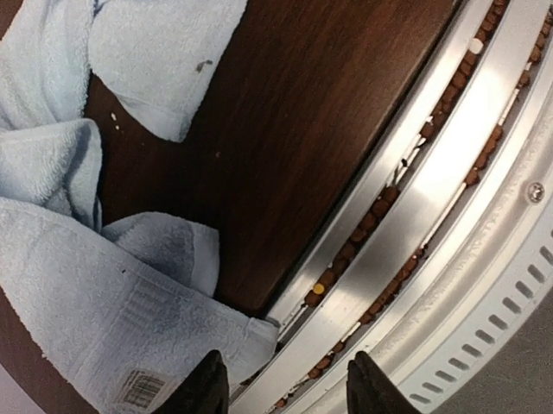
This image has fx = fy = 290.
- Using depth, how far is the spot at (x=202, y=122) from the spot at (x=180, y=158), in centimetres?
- About 2.1 centimetres
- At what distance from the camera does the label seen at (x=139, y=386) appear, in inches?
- About 4.1 inches
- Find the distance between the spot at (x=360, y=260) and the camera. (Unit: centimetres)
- About 13.0 centimetres
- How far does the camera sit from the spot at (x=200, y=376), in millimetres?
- About 73 millimetres
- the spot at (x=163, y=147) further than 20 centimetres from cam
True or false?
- False
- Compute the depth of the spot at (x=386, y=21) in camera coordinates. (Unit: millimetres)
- About 105 millimetres
